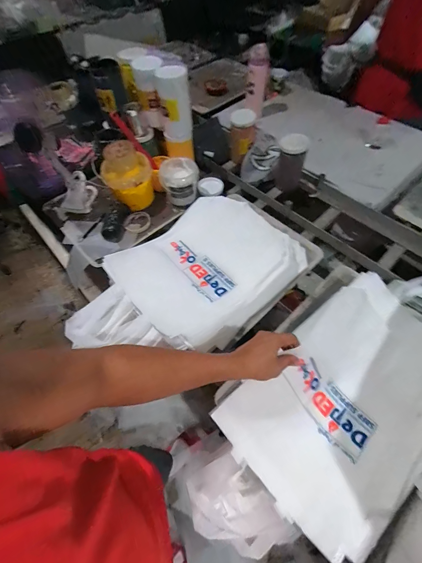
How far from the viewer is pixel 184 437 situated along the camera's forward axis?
1.25 meters

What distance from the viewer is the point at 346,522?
442 mm

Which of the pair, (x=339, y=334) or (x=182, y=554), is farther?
(x=182, y=554)

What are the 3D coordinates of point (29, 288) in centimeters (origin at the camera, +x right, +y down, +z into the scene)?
(-118.1, 4.7, 171.9)

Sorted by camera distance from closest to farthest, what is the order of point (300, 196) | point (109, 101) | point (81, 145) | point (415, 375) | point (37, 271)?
point (415, 375)
point (109, 101)
point (300, 196)
point (81, 145)
point (37, 271)

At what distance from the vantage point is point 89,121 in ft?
3.74

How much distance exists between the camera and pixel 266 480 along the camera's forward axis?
0.47 metres

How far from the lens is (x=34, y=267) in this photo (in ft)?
6.04

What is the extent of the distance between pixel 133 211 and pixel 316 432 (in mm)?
843

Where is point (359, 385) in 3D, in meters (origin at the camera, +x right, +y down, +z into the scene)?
(0.320, 0.223, 0.569)

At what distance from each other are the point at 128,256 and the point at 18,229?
148.5cm

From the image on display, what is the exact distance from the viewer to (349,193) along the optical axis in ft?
3.18

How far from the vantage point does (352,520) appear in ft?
1.45

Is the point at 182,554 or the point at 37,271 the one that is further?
the point at 37,271

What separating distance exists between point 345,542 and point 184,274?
1.961 ft

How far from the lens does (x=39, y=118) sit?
4.114 ft

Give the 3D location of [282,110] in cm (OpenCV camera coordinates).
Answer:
(34.4, -81.9, 126.4)

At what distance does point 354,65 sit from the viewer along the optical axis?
1577 millimetres

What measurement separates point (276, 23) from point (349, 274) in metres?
2.41

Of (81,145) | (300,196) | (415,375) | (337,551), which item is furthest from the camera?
(81,145)

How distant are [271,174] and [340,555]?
3.407 ft

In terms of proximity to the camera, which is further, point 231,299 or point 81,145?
point 81,145

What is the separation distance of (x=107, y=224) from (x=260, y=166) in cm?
64.6
